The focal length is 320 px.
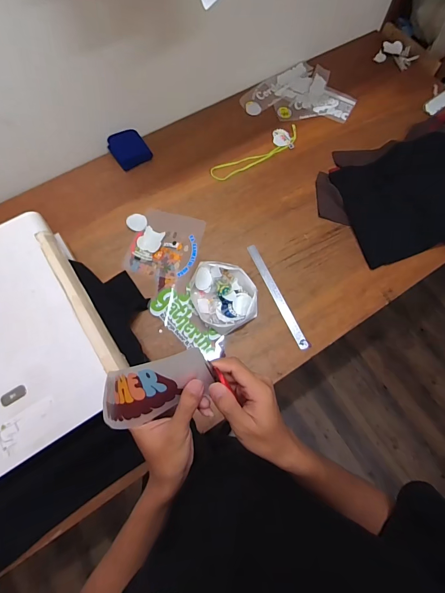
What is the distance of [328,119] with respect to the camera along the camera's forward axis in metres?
1.122

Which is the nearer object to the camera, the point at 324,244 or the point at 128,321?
the point at 128,321

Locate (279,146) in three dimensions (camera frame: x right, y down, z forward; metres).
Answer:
(0.193, -0.510, 1.075)

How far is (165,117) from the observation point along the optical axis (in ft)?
3.558

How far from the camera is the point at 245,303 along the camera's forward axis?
33.66 inches

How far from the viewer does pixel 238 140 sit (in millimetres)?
1077

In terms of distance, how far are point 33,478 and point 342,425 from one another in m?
1.326

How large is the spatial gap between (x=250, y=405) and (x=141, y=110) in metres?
1.055

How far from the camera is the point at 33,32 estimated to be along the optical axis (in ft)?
2.539

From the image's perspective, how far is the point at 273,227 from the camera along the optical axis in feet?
3.148

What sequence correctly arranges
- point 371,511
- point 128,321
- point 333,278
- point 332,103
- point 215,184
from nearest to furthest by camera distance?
point 371,511, point 128,321, point 333,278, point 215,184, point 332,103

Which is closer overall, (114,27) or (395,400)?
(114,27)

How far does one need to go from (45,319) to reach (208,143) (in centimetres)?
76.7

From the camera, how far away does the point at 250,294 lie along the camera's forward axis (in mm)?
862

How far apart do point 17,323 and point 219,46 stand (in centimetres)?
103.2

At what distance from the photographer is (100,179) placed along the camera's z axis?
102.4 centimetres

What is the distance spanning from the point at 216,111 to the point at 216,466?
111.3cm

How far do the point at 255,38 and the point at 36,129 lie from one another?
791mm

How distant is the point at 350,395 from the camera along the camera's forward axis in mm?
1580

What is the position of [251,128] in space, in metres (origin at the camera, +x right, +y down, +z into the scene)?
(0.103, -0.587, 1.102)

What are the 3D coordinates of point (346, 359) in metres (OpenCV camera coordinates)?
(0.647, 0.330, 1.640)

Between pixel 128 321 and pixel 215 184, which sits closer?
pixel 128 321

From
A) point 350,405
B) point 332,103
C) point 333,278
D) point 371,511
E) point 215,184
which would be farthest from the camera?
point 350,405
